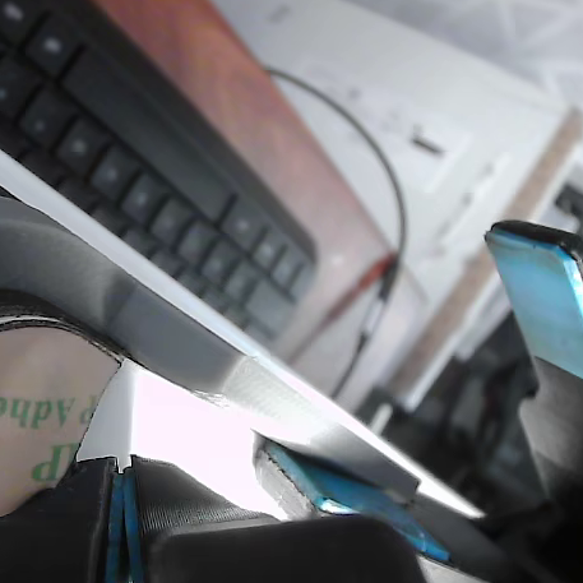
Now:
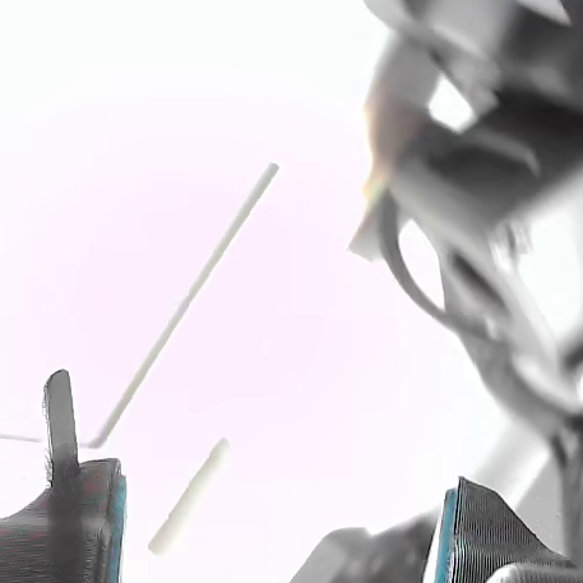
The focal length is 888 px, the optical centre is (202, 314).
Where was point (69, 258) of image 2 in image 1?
out of view
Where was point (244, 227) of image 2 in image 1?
out of view
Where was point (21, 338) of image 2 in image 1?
out of view
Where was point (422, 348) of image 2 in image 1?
out of view
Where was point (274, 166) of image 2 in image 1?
out of view
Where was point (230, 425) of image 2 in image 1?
out of view
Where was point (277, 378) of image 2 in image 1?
out of view
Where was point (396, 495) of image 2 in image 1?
out of view
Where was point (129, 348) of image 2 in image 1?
out of view
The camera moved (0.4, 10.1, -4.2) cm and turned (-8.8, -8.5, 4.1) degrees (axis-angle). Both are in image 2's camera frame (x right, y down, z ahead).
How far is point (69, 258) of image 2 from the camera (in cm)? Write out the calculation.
Match in image 1: out of view, so can't triangulate
Estimated depth ≈ 21.1 cm
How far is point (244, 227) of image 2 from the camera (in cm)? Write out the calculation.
Match in image 1: out of view, so can't triangulate
Estimated depth ≈ 24.4 cm
